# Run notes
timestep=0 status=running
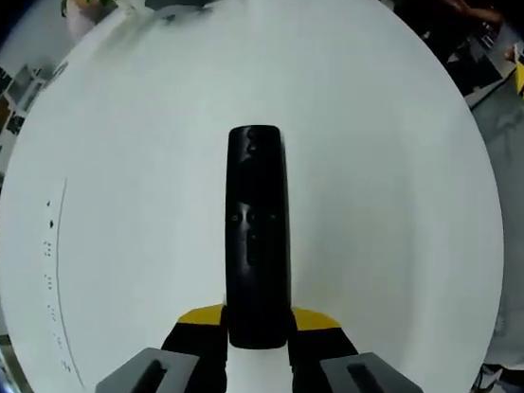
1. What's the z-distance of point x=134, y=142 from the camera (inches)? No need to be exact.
~6 inches
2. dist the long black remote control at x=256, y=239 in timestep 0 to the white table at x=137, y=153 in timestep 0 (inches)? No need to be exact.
~6 inches
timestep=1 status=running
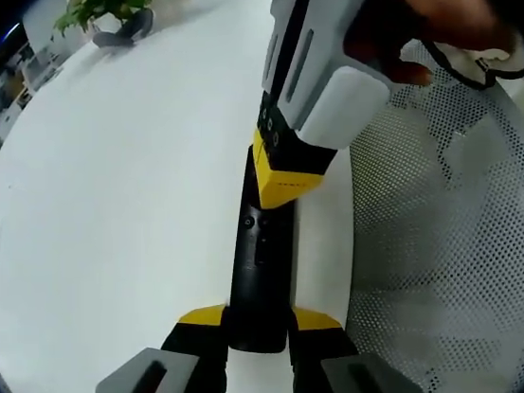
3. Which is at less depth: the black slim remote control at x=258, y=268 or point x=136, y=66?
The black slim remote control at x=258, y=268
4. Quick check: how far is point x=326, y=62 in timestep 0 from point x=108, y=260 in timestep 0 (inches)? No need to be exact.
~12 inches
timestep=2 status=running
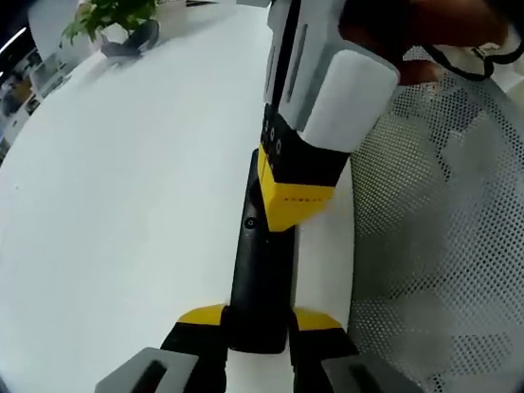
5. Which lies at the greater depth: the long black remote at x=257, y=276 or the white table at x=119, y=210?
The white table
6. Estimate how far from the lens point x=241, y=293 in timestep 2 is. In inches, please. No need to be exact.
~5 inches
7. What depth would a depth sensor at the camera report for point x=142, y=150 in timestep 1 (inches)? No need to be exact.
~7 inches
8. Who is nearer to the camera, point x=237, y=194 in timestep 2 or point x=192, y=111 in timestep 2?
Point x=237, y=194 in timestep 2
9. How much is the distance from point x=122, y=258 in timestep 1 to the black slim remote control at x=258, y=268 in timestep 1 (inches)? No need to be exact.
~4 inches
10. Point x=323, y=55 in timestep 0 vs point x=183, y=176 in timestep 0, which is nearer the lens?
Point x=183, y=176 in timestep 0
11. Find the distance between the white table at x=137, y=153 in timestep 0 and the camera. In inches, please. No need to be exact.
~6 inches
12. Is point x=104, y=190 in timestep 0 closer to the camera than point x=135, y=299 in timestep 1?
No
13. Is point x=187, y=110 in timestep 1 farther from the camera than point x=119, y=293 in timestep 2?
Yes
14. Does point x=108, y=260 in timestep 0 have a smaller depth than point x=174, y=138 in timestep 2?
Yes
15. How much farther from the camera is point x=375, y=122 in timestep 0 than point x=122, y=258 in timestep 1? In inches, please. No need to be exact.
1 inch
